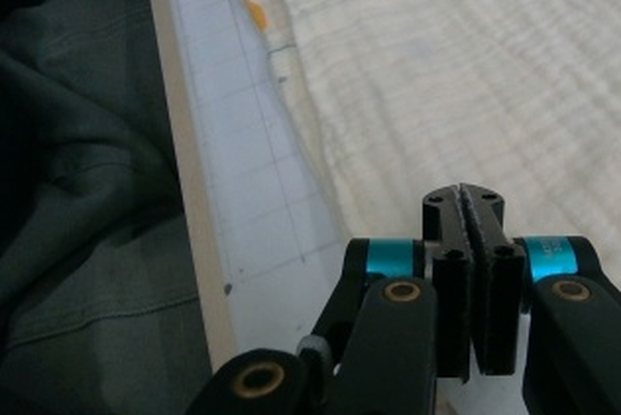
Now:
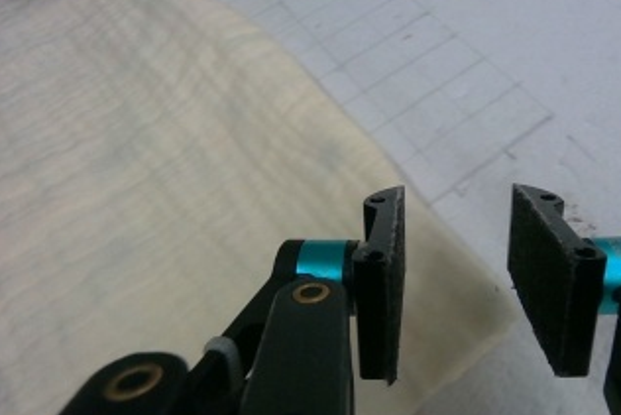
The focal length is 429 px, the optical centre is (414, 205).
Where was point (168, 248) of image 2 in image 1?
[451, 75]
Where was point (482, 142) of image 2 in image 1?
out of view
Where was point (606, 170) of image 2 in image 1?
out of view
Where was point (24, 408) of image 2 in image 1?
[326, 177]
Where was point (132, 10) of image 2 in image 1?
out of view
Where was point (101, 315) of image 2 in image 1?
[390, 118]
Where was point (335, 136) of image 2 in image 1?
[619, 8]
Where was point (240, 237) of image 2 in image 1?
[525, 77]
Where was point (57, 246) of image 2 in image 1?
[341, 56]
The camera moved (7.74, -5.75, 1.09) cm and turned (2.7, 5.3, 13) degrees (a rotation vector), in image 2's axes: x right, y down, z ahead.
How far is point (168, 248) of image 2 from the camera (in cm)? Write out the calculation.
Match in image 1: (451, 75)
Lens distortion: small
Without the rotation = (451, 75) rotated by (-2.7, -5.3, -13) degrees = (384, 96)
Disparity in x = 384 − 168 = 216 px
Pixels from centre = 384 − 414 = -30 px
Depth = (focal length × move right − pixels from centre × move ahead) / disparity = (429 × 7.74 − (-30) × 1.09) / 216 = (3320.46 − (-32.7)) / 216 = 3353.16 / 216 = 15.5 cm
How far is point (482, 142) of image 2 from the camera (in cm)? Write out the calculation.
Match in image 1: out of view, so can't triangulate
Depth ≈ 15.7 cm
